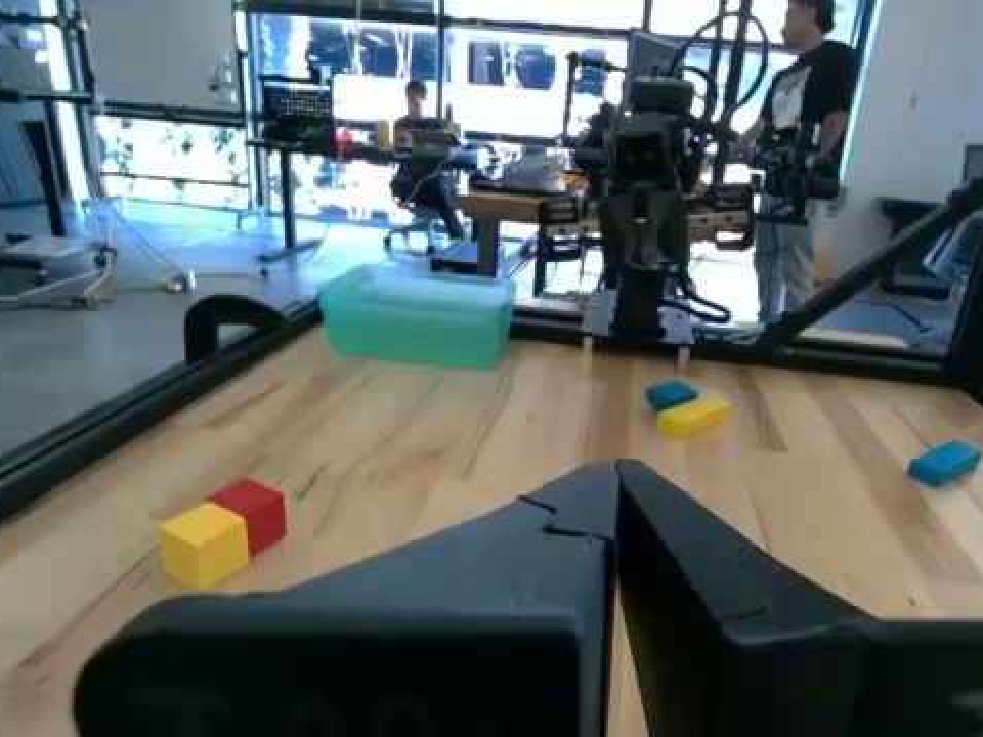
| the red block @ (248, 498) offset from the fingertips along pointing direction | 9 inches |
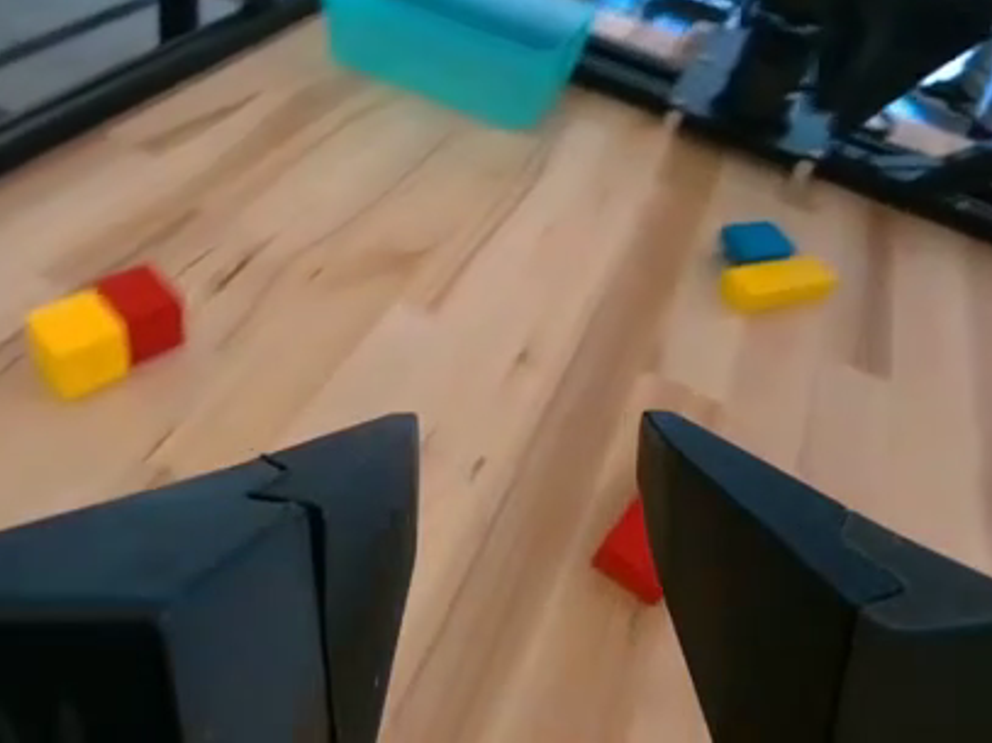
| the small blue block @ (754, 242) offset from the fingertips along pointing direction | 15 inches |
